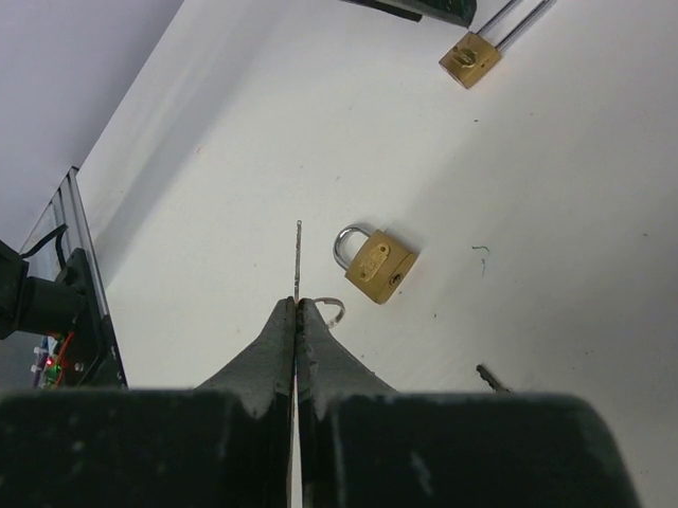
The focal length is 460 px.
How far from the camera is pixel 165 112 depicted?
55.7 centimetres

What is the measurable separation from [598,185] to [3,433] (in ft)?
0.83

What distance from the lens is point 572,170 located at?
0.24 meters

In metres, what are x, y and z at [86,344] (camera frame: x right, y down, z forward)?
(-0.276, 0.099, 0.477)

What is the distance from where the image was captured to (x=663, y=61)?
231mm

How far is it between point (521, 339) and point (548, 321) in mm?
15

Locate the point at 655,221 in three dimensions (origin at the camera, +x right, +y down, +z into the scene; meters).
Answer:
(0.138, -0.014, 0.212)

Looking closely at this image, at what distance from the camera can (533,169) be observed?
252 millimetres

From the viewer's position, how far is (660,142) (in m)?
0.22

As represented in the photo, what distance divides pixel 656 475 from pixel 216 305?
299 millimetres

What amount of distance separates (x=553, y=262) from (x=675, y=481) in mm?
98

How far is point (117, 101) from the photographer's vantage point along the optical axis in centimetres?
69.7

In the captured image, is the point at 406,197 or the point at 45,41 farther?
the point at 45,41

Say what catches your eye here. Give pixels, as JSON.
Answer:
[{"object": "key", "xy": [298, 258]}]

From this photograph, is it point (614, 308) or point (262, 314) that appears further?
point (262, 314)

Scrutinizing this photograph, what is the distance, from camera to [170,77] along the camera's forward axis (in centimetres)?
58.1

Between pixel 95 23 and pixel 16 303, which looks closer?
pixel 16 303

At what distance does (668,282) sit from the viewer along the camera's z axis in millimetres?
202
